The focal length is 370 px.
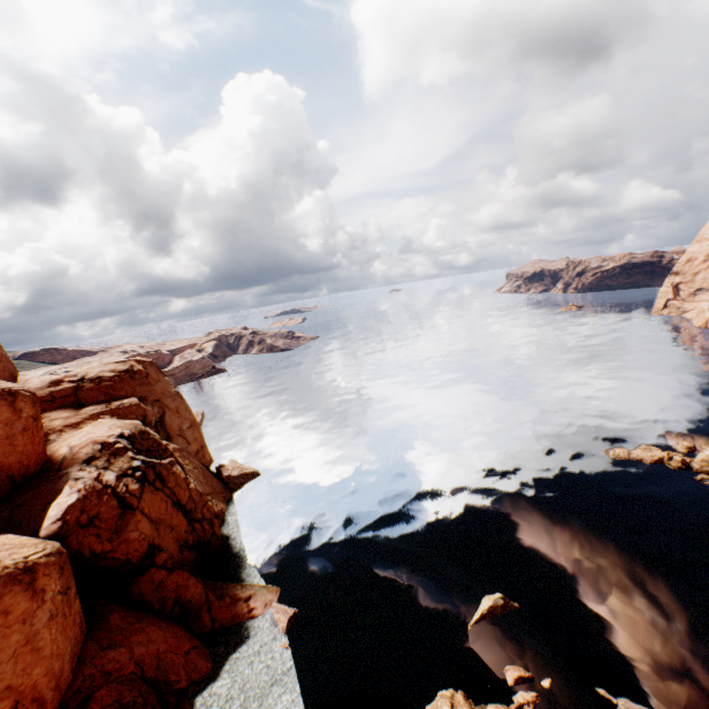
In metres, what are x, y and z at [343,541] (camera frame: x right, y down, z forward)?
(-1.10, 19.33, 37.66)

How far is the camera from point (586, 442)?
47.9 m

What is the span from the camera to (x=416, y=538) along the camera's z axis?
36.4 meters

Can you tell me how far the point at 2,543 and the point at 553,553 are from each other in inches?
1572

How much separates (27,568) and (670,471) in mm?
56173

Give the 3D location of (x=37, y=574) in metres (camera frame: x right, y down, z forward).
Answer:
(-18.01, 12.59, 21.03)

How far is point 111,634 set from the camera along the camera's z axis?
2395 centimetres

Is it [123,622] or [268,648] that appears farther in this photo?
[268,648]

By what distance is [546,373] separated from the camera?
75.3m

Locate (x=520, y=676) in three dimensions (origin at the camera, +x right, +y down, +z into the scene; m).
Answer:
(10.43, 20.20, 22.68)

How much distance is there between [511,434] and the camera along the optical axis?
5328 cm

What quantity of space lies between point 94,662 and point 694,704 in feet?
114

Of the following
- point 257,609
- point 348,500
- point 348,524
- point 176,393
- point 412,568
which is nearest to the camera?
point 257,609

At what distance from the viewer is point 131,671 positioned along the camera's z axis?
22465 millimetres

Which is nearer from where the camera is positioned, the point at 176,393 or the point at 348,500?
the point at 348,500

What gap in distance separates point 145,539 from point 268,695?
14397 millimetres

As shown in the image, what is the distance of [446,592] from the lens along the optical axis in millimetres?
29888

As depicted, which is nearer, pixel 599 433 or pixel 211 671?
pixel 211 671

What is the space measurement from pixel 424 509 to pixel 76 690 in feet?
100

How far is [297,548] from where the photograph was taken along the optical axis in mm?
37810

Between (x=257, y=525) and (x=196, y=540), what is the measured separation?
7.78 metres

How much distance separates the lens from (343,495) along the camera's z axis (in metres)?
45.6

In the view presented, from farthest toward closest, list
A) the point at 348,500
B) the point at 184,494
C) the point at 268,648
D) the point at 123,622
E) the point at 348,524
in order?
the point at 348,500 > the point at 348,524 > the point at 184,494 > the point at 268,648 > the point at 123,622
